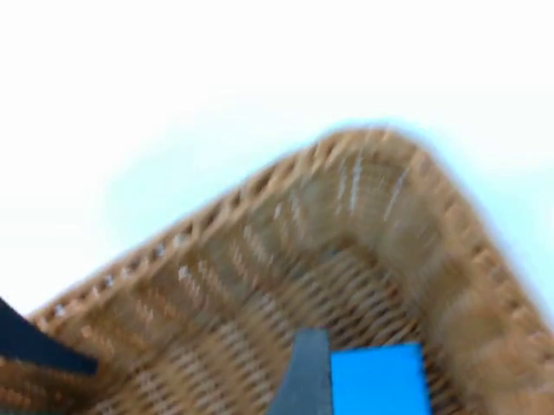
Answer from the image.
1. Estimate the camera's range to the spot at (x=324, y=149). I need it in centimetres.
23.0 centimetres.
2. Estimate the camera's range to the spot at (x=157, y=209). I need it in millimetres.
298 millimetres.
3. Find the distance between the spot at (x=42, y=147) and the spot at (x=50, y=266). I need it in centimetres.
7.3 centimetres.
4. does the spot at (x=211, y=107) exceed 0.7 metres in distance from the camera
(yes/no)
No.
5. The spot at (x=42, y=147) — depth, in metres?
0.314 metres.
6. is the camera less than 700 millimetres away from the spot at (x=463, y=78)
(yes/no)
Yes.
